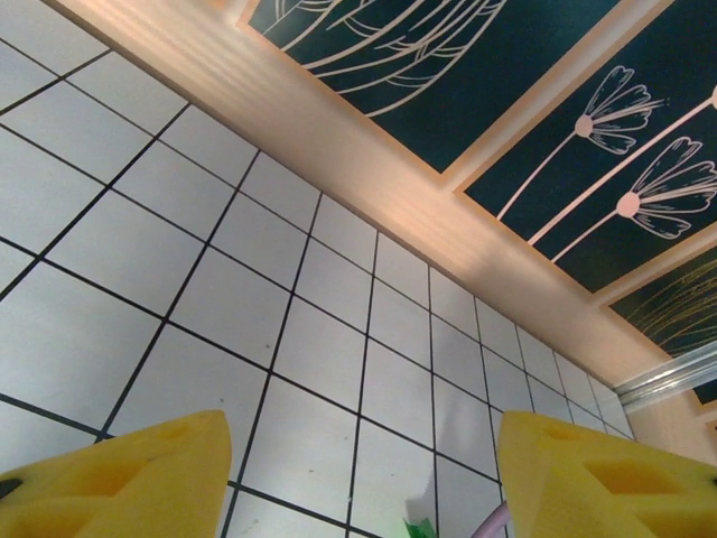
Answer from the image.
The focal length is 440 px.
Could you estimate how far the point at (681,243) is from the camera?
approximately 0.666 metres

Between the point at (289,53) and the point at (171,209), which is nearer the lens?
the point at (171,209)

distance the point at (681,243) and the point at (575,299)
approximately 0.173 metres

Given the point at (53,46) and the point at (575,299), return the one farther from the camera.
the point at (575,299)

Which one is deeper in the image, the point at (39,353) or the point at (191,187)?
the point at (191,187)

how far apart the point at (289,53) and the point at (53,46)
approximately 0.248 metres

